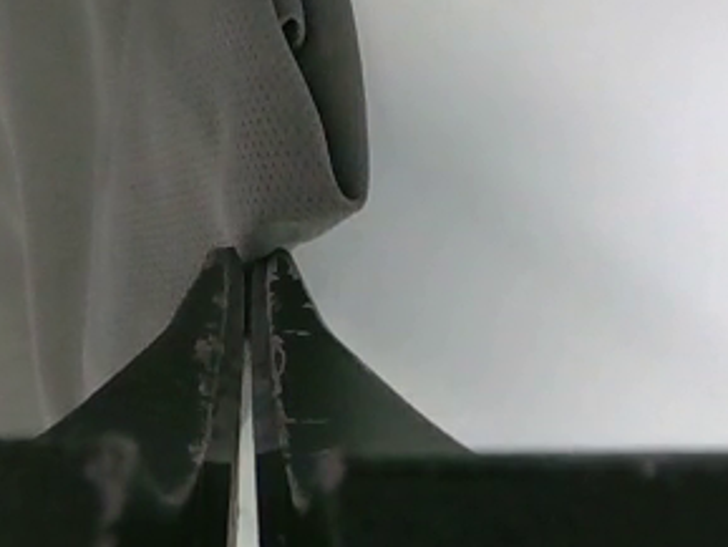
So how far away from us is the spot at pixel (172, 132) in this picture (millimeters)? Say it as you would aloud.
One hundred seventy-eight millimetres.

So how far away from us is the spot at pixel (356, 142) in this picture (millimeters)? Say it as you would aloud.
One hundred seventy-seven millimetres.

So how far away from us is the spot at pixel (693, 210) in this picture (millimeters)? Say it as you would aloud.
Two hundred fourteen millimetres.

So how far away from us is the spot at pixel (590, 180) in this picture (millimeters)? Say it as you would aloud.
Two hundred nineteen millimetres.

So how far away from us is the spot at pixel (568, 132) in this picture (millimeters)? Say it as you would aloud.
Two hundred seventeen millimetres.

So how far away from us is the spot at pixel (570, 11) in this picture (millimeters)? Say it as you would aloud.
Two hundred eleven millimetres.

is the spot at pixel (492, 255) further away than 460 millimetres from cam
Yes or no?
No.

